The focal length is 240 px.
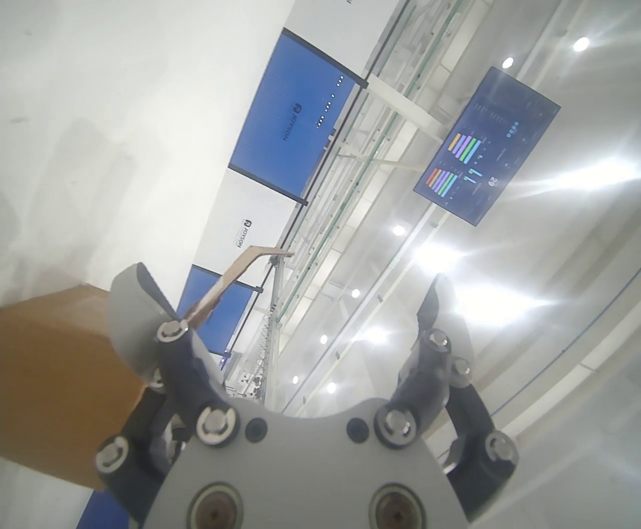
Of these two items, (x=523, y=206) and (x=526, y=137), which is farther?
(x=523, y=206)

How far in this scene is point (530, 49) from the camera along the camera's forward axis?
2.79 m

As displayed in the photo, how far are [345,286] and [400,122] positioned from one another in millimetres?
3468

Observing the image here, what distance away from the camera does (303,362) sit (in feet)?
20.50

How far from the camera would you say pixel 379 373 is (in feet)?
16.01

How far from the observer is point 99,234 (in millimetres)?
169

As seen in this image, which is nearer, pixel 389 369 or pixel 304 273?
pixel 389 369

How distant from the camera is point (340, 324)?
18.185 feet

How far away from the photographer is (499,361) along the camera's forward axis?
374.5 cm

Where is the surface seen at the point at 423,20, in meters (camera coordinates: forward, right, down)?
(2.999, 1.534, -3.318)

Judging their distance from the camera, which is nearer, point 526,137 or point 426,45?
point 526,137

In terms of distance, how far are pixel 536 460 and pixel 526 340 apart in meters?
1.83

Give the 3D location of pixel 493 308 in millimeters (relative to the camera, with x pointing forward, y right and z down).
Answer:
(3757, 2929, 712)

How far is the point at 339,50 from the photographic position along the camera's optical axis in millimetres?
2475

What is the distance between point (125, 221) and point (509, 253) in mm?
4641

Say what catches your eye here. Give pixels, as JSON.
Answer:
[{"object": "carton", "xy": [50, 379]}]

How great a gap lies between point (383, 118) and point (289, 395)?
6.60m

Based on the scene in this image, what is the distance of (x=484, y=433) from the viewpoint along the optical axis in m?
0.07
